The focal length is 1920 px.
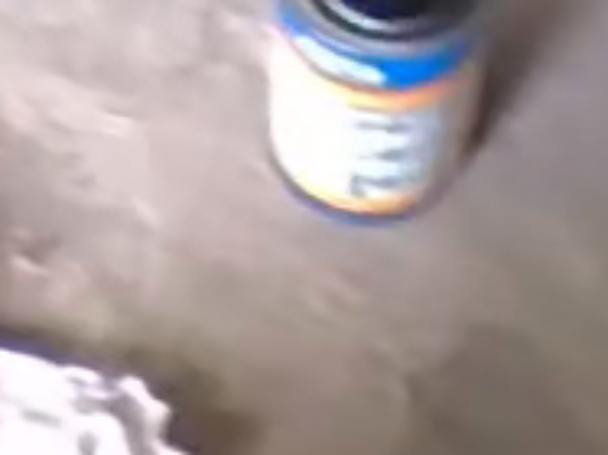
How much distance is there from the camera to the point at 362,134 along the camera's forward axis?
635 millimetres

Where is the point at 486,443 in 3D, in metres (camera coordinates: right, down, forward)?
(0.064, 0.076, 0.672)

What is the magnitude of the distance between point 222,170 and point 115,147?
40 mm

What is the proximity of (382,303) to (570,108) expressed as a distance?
107 millimetres

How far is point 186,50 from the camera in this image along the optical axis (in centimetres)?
72.3

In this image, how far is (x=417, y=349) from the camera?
0.685 m

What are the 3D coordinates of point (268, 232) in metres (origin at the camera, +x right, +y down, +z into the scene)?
(-0.013, 0.002, 0.695)

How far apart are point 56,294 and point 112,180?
4.7 centimetres

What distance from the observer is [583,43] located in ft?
2.425

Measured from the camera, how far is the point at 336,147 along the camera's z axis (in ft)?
2.141

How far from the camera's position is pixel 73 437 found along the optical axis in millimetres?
641

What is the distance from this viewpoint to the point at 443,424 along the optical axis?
675mm

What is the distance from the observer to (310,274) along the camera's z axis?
0.692 metres

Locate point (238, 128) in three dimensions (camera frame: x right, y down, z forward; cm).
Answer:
(-2.4, -3.7, 70.9)

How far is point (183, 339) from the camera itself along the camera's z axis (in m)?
0.683
